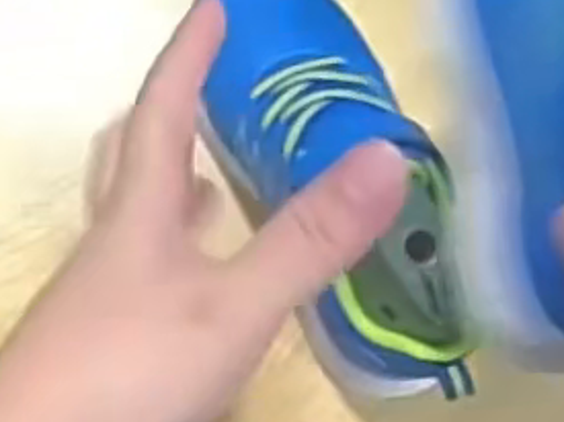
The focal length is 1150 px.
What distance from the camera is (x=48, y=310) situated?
28.9cm

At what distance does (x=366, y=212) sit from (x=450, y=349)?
16.5 centimetres

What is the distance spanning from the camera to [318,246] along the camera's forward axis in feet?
0.94

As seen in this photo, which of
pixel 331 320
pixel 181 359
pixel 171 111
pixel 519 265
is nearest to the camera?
pixel 181 359

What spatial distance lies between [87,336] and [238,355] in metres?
0.04

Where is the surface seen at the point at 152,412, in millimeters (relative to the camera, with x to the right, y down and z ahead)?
(-31, 49, 274)

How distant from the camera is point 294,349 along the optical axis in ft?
1.63

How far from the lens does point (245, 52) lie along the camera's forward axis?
0.47m

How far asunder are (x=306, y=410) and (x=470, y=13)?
7.15 inches

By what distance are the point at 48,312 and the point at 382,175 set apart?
9.0cm

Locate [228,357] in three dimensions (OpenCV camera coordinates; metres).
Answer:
(-0.013, 0.036, 0.281)

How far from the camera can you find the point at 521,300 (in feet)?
1.31

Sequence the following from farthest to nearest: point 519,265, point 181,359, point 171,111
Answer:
1. point 519,265
2. point 171,111
3. point 181,359

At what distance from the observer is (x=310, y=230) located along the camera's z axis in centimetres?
28.5

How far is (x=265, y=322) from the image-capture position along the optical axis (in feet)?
0.93

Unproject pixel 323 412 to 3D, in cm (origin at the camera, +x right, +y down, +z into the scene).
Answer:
(1.8, 8.6, 49.1)

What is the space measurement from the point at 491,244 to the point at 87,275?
6.67 inches

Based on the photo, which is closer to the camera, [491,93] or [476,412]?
[491,93]

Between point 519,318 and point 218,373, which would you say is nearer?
point 218,373

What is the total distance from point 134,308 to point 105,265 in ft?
0.07

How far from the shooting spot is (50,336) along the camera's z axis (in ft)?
0.92

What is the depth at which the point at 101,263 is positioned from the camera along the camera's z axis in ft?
0.98
